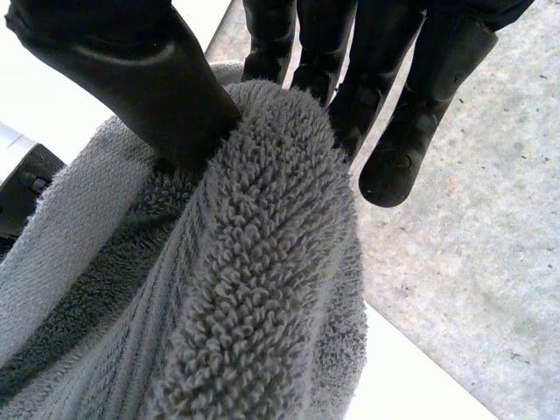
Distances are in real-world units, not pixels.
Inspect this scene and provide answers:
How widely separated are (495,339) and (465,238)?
0.183 metres

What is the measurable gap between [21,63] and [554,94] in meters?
1.003

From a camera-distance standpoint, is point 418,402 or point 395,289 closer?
point 418,402

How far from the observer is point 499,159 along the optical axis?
60.8 cm

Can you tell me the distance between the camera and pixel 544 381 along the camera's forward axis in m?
0.566

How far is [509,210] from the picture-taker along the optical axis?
0.597m

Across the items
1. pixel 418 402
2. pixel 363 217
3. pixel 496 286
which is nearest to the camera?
pixel 418 402

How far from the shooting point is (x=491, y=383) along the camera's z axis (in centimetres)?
60.2

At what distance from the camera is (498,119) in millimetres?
610

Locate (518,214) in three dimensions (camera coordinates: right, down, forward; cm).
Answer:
(41.7, 1.3, 59.0)

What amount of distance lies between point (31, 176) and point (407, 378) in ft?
1.870

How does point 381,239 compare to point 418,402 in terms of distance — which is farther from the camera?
point 381,239

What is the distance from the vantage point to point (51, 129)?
0.668 meters

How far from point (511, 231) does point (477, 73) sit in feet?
0.959

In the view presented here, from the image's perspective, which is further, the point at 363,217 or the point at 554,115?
the point at 363,217

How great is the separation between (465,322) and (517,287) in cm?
10.7

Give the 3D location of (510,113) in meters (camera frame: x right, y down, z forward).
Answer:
(0.411, -0.165, 0.601)

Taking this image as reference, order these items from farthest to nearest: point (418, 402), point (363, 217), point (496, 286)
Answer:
point (363, 217), point (496, 286), point (418, 402)

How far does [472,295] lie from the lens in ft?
2.042

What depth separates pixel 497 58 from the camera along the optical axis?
2.014 feet

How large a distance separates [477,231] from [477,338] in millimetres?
192

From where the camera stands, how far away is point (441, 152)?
656 millimetres

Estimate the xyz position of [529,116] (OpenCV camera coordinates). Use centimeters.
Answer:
(43.5, -15.5, 58.7)
